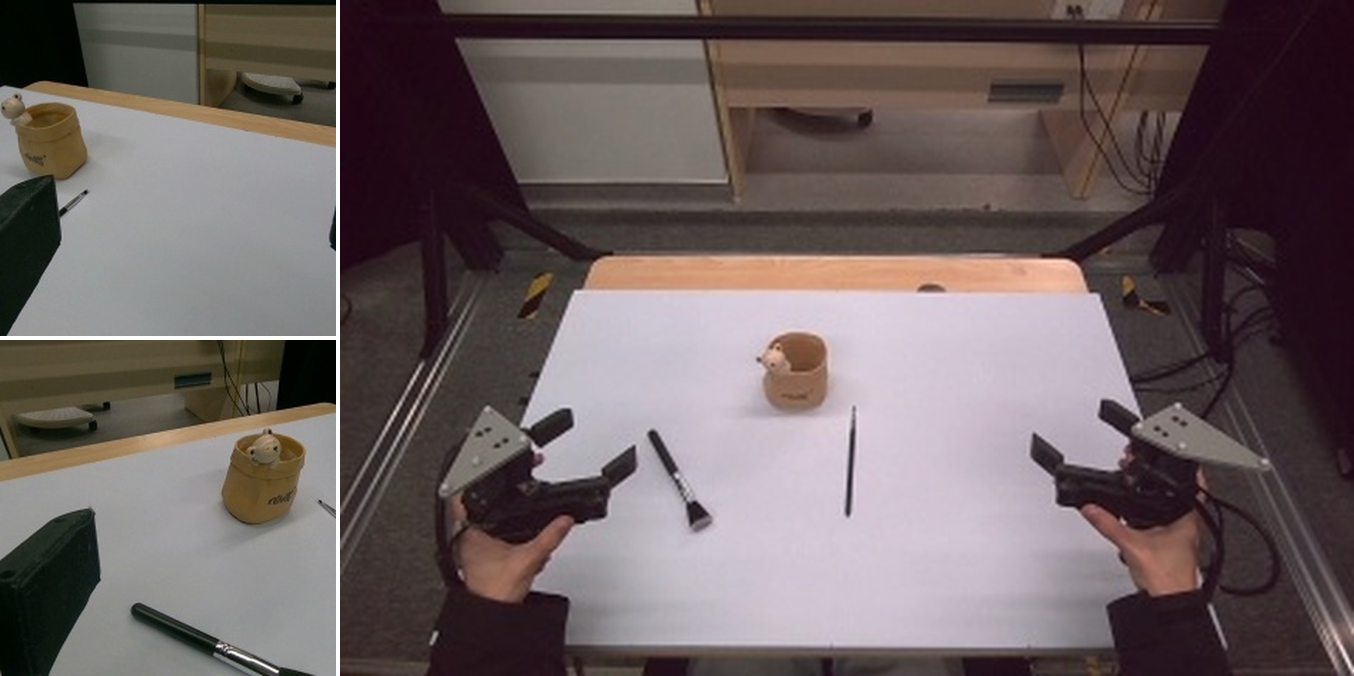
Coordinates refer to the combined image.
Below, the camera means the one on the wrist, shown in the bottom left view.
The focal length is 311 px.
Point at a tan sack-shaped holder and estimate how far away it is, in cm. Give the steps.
Position in the image: (264, 482)
Edges: (229, 468), (296, 486)
Apparent size = √((296 - 229)² + (486 - 468)²) = 69 px
Actual size ≈ 7.5 cm
Distance = focal length × actual size / apparent size = 311 × 7.5 / 69 = 33.8 cm
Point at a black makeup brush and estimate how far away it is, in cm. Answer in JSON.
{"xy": [212, 642], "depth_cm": 22.5}
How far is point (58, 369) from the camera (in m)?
1.283
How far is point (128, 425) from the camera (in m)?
2.019
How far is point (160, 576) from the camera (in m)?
0.283
